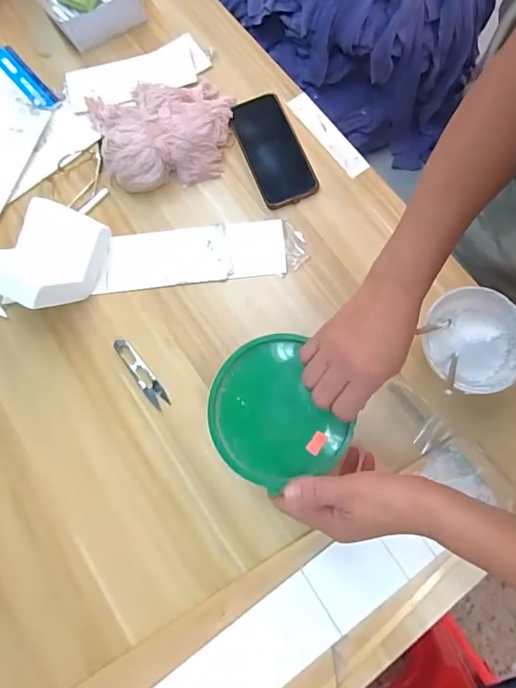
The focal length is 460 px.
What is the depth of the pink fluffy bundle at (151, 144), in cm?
62.1
